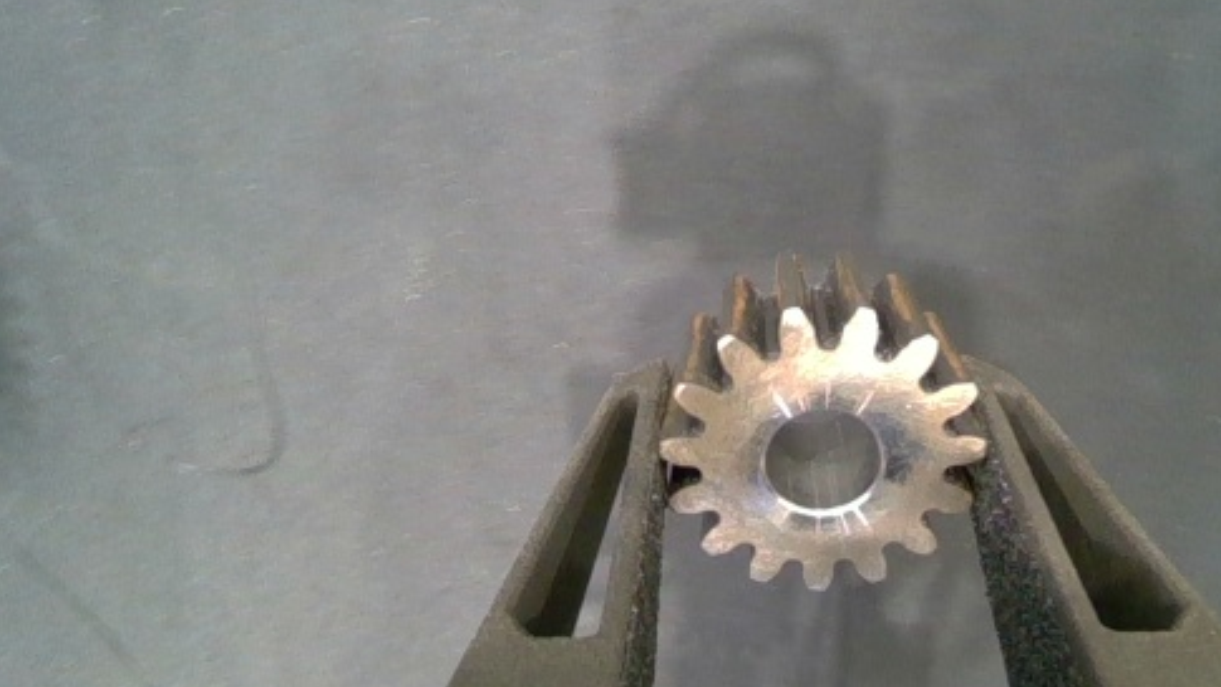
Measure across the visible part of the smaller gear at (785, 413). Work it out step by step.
Physical size: about 3.5 cm
Edges: (685, 379), (947, 470)
Size in pixels = sqrt((947 - 685)^2 + (470 - 379)^2) = 277 px
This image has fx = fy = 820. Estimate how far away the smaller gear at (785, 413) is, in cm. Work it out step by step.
Depth = focal length * physical size / size in pixels = 820 * 3.5 / 277 = 10.4 cm
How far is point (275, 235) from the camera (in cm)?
18.8
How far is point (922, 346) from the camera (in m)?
0.099
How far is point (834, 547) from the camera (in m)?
0.112
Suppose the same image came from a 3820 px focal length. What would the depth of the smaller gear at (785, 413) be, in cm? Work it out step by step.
Depth = focal length * physical size / size in pixels = 3820 * 3.5 / 277 = 48.3 cm
